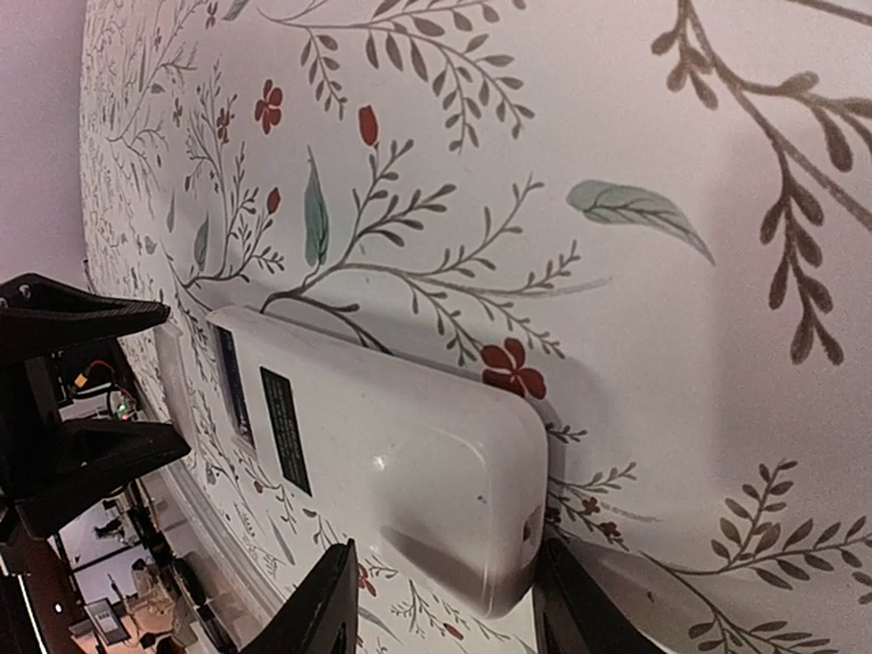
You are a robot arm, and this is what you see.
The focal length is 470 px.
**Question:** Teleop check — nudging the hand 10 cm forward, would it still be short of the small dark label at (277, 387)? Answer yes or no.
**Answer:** No

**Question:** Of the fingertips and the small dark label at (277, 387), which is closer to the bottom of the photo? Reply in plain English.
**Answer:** The fingertips are nearer the bottom of the photo than the small dark label at (277, 387).

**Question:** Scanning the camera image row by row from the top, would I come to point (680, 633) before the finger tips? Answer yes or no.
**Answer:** No.

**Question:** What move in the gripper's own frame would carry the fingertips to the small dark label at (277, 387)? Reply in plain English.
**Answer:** Move the gripper 4.5 cm to the left, 2.0 cm up and 4.1 cm forward.

